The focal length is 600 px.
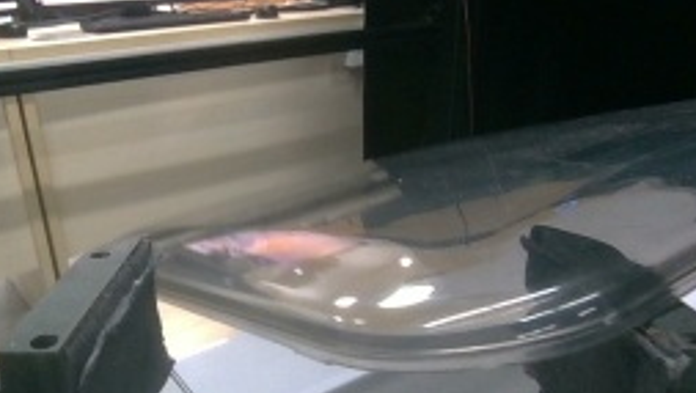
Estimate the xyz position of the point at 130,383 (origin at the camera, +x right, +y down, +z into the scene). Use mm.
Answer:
(-32, 27, 82)

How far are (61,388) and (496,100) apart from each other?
57.10 inches

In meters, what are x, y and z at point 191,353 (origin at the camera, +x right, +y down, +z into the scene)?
(-0.084, 0.084, 0.307)

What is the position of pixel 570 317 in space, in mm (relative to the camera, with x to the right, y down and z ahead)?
(28, 16, 79)

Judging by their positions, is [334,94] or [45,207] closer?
[45,207]

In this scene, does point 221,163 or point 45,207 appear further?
point 221,163

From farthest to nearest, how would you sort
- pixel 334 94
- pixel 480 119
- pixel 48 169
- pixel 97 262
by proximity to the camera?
pixel 334 94 → pixel 480 119 → pixel 48 169 → pixel 97 262

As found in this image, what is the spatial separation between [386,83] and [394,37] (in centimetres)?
10.1

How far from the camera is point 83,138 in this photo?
1.31 metres

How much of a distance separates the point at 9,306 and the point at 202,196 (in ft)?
2.02

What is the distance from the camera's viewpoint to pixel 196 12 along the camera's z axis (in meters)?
1.68

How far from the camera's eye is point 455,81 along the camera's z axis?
140.7 centimetres

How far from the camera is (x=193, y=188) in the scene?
1543mm

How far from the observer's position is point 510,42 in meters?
1.41

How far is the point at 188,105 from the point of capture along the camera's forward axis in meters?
1.46

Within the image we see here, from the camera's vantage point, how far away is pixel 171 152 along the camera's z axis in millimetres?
1470

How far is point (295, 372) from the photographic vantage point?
294 mm

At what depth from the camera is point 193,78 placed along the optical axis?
1.46 m

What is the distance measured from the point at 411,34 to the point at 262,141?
1.659 feet

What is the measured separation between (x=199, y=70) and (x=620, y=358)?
1.05m

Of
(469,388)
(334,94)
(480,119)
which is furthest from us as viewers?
(334,94)

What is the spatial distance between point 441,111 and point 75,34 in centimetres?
87.1
